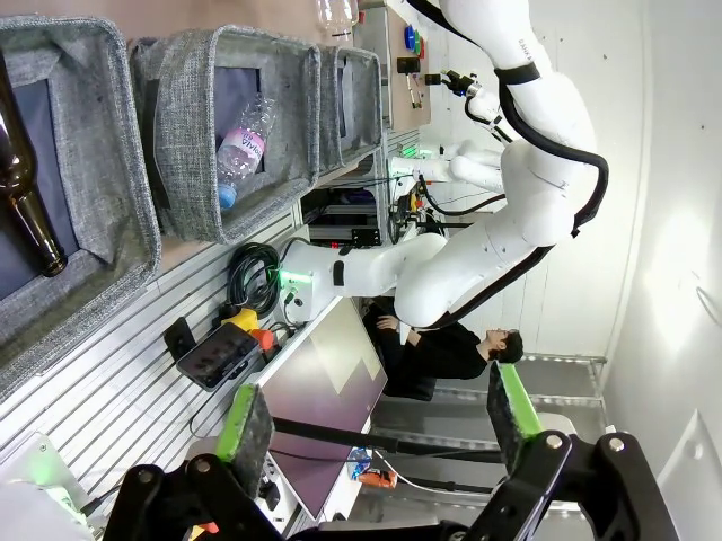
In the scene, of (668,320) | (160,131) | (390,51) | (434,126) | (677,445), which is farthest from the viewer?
(434,126)

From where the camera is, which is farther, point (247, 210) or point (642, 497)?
point (247, 210)

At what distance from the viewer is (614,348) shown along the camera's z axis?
3410mm

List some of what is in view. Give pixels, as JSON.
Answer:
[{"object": "small water bottle", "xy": [243, 148]}]

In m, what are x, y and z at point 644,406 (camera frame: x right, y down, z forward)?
(2.254, 1.037, 2.590)

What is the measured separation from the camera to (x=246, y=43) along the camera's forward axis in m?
0.415

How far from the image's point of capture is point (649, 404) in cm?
252.9

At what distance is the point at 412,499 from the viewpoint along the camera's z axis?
93.40 inches

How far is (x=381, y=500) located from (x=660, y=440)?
2.072m

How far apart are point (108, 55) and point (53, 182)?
11.4cm

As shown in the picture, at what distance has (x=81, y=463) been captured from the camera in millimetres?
422

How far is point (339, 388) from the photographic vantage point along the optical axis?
3.572ft

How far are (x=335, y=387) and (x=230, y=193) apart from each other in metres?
0.717

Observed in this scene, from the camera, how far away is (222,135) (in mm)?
494

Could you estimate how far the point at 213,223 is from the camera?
369mm

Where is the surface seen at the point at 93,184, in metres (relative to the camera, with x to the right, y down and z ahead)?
(-0.236, -0.081, 0.297)

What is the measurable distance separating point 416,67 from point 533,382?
302.3cm

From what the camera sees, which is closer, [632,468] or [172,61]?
[632,468]
